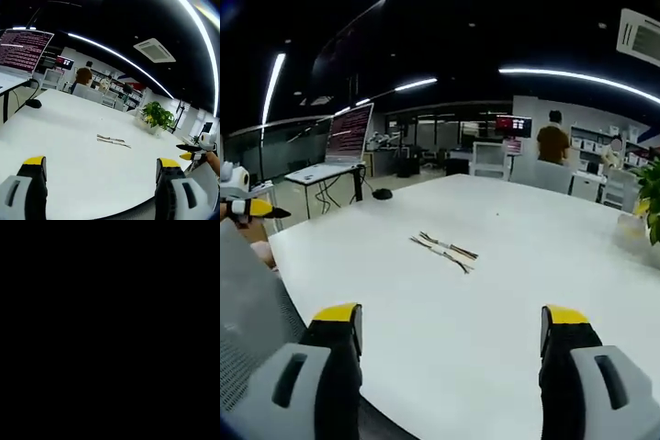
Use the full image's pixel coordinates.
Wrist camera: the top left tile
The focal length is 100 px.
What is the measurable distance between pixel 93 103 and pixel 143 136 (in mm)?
680

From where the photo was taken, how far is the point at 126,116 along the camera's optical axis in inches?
50.30

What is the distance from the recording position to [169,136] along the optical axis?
123.3 centimetres

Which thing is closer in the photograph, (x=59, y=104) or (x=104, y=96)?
(x=59, y=104)

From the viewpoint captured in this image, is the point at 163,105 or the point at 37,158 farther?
the point at 163,105

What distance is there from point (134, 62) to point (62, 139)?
177.22 inches

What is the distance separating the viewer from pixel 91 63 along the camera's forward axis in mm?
2459

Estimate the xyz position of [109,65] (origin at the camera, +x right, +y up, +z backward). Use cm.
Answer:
(1.9, 276.0, -554.2)

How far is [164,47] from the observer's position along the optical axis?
1762mm

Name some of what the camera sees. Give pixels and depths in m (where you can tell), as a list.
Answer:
- laptop (8, 62)
- mouse (33, 103): 0.387 m
- potted plant (157, 120): 0.868 m
- white table (58, 137): 0.294 m

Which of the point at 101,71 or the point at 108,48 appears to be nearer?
the point at 108,48

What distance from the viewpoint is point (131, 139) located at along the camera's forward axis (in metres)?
0.564

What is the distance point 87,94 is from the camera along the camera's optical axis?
1437 mm

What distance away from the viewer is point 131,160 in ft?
1.149

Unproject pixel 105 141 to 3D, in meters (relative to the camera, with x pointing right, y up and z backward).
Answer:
(-0.021, -0.142, -0.416)

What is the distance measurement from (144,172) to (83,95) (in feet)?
4.345

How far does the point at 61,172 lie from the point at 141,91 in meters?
6.606

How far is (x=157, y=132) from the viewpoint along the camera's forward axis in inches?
34.32
